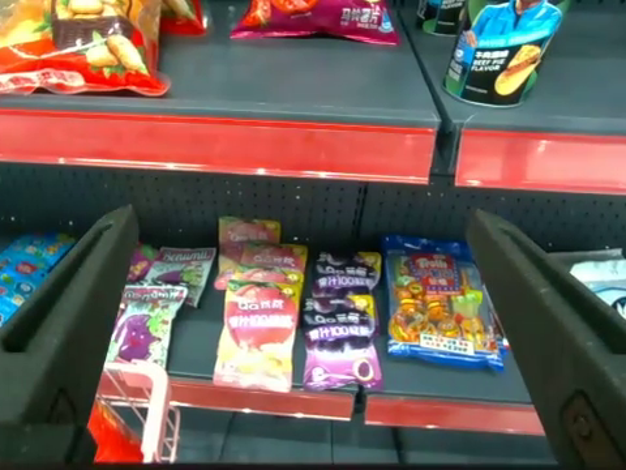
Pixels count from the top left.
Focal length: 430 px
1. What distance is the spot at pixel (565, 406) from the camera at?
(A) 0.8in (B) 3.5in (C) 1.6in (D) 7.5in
(B) 3.5in
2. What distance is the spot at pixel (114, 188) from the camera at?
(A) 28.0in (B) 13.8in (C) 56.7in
(A) 28.0in
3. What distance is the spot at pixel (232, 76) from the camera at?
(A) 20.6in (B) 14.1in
(B) 14.1in
